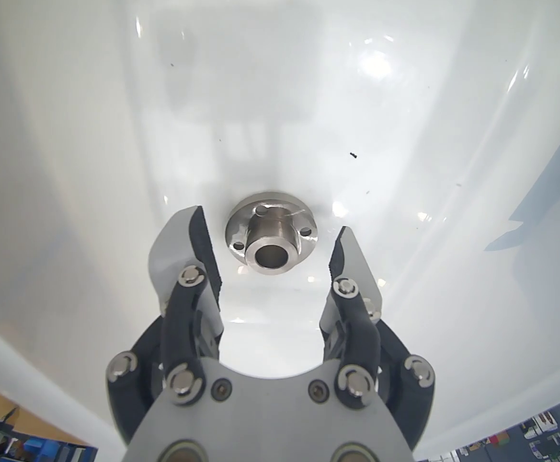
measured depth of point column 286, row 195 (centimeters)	13
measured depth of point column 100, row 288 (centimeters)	17
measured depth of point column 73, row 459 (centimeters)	337
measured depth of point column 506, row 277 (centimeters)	20
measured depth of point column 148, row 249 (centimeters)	15
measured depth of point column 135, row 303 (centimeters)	19
